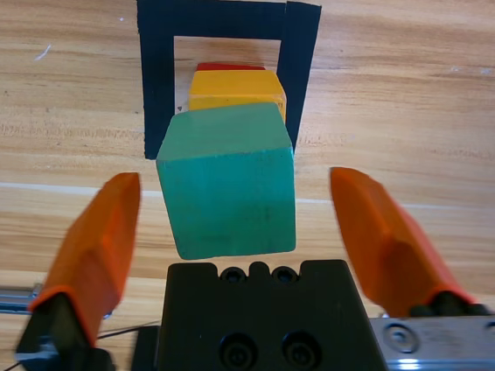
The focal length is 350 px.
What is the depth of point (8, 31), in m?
0.20
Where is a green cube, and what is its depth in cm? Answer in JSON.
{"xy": [227, 180], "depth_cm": 10.1}
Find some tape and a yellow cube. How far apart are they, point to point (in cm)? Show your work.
Tape: pixel (159, 81), depth ~ 21.3 cm
Yellow cube: pixel (235, 91), depth ~ 13.9 cm
Difference across the image ~ 4.8 cm
Depth difference = 21.3 - 13.9 = 7.4 cm
Total distance = sqrt(difference across the image**2 + depth difference**2) = sqrt(4.8**2 + 7.4**2) = 8.8 cm
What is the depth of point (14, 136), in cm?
23.4
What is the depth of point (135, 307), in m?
0.32
